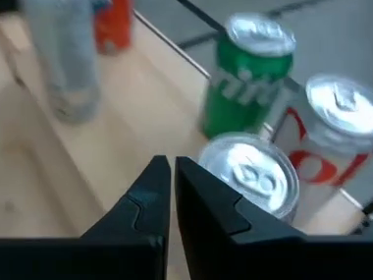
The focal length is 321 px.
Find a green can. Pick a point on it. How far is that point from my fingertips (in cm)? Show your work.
Where the fingertips would meet: pixel (179, 172), depth ≈ 10.9 cm
Green can: pixel (253, 73), depth ≈ 25.1 cm
Forward = object depth - fingertip depth = 25.1 - 10.9 = 14.2 cm
Right of the fingertips ≈ 7.2 cm
Down from the fingertips ≈ -5.4 cm
Total distance = √(forward² + right² + down²) = √(14.2² + 7.2² + (-5.4)²) = 16.8 cm
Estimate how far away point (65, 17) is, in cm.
25.8
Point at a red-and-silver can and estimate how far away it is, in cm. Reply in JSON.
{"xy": [337, 141], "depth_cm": 19.8}
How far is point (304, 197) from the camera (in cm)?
24.2
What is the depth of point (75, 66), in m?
0.296
